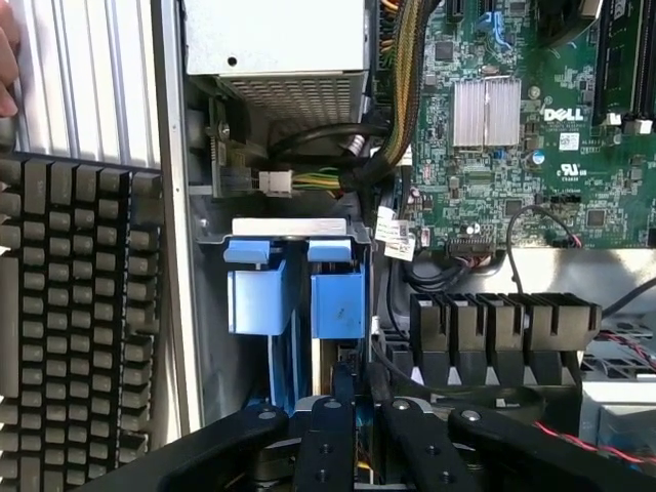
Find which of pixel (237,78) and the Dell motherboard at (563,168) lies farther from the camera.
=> the Dell motherboard at (563,168)
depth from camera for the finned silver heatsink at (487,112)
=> 0.271 meters
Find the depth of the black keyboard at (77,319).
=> 0.302 meters
